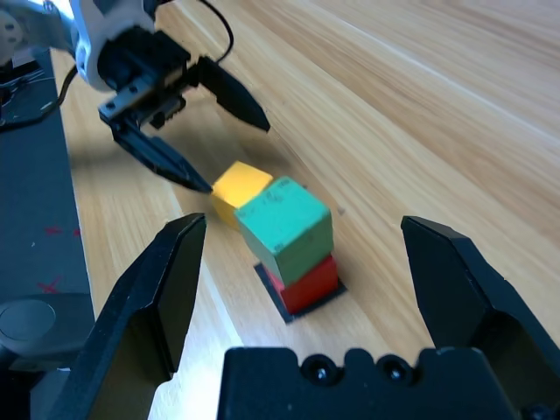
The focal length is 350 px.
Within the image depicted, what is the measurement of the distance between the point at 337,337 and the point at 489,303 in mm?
166

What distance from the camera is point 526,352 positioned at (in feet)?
0.236

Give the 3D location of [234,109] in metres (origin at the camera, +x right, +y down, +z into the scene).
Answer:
(-0.035, -0.085, 0.294)

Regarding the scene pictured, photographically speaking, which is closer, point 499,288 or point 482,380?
point 482,380

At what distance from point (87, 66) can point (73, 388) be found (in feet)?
0.854

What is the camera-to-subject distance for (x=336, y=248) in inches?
10.70

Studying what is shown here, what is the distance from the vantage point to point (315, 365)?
0.061m

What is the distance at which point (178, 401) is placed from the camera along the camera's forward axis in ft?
0.744

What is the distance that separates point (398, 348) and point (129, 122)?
0.247 m

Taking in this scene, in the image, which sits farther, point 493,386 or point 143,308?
point 143,308

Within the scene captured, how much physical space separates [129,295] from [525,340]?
0.294 feet

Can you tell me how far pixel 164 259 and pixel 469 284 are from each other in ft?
0.263

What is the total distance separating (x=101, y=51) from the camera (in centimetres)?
25.9

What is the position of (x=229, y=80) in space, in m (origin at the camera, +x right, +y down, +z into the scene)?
(-0.037, -0.105, 0.280)

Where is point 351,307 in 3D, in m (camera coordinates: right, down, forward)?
(0.053, 0.069, 0.242)

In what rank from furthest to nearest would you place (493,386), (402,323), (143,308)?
(402,323) → (143,308) → (493,386)

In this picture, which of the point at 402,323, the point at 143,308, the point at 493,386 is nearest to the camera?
the point at 493,386

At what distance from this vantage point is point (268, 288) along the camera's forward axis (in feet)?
0.869

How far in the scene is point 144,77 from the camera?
0.255 m

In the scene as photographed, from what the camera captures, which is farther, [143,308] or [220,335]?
[220,335]

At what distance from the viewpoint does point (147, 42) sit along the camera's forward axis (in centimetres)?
26.4

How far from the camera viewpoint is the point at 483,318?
0.262ft

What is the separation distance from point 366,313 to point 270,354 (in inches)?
7.60
